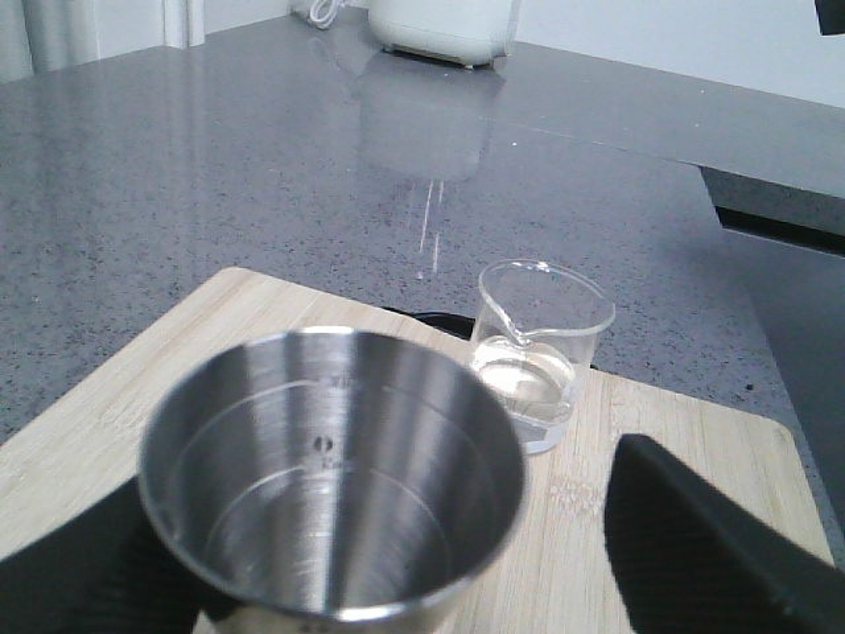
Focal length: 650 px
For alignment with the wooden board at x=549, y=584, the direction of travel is right.
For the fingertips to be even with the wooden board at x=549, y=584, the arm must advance 6.0 cm.
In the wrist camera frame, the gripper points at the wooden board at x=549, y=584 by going down.
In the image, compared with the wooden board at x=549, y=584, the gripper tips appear higher.
